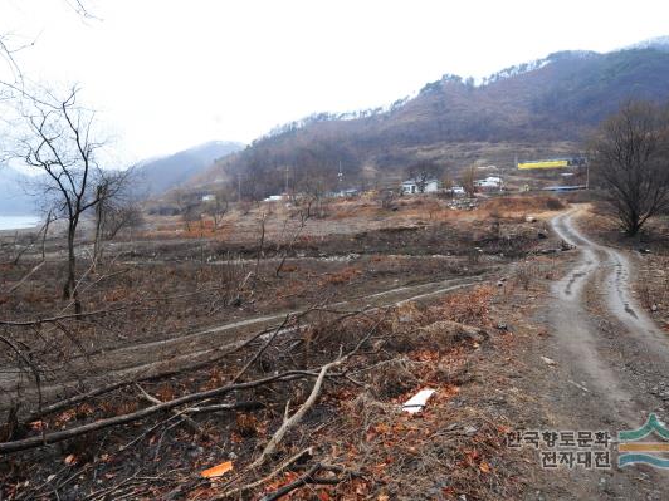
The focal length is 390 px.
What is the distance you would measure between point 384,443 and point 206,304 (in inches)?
484

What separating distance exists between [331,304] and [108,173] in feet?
33.2

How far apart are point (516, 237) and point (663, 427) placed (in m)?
30.5

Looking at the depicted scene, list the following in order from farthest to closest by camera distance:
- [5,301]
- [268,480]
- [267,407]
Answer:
[5,301] > [267,407] > [268,480]

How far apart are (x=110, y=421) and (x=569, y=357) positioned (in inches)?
328

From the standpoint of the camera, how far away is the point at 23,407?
664 centimetres

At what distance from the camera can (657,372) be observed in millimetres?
7221

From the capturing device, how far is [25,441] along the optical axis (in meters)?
4.80

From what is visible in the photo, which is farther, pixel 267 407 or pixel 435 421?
pixel 267 407

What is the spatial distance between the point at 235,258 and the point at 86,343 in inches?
853

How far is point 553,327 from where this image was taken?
10161mm

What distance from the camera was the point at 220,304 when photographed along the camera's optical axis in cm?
1563

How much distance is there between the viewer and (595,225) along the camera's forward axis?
122ft

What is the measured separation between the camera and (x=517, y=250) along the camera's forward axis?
29623 mm

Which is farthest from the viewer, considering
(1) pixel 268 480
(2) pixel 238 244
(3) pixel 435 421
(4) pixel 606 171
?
(2) pixel 238 244

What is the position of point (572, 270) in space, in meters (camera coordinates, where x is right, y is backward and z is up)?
(11.91, -19.97, -1.02)

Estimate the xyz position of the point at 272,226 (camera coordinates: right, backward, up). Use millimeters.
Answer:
(-8898, -54106, 3361)

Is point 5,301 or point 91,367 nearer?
point 91,367

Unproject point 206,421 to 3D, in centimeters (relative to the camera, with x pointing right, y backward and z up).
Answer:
(-203, -602, -271)

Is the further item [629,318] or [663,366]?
[629,318]

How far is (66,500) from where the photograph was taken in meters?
4.61

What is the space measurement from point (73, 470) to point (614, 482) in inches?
260

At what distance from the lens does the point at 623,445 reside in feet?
16.1
